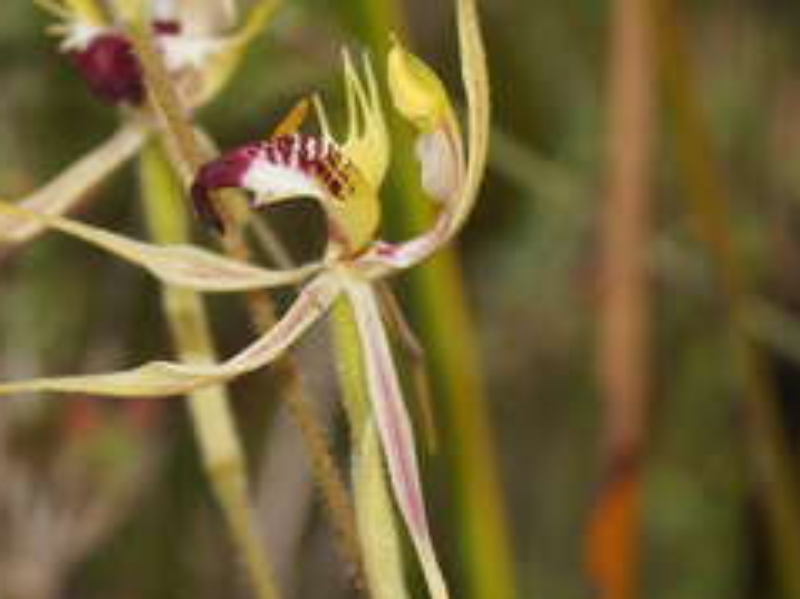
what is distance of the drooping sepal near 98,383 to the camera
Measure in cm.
About 22.2cm
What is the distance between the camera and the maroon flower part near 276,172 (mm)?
About 230mm
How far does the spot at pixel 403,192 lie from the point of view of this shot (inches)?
About 10.7in
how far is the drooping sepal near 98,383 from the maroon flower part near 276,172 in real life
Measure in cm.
About 2.1cm
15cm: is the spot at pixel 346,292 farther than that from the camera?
Yes
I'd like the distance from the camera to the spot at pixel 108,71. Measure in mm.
About 246mm
